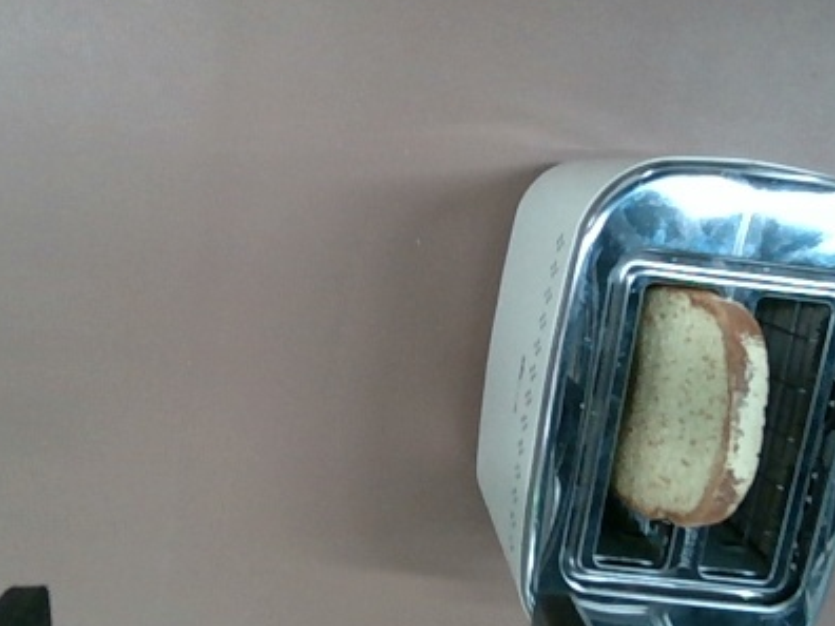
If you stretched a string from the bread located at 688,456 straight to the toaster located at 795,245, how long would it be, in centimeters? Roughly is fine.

11

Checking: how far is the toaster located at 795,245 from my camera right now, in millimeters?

362

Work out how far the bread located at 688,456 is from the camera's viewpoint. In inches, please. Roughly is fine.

14

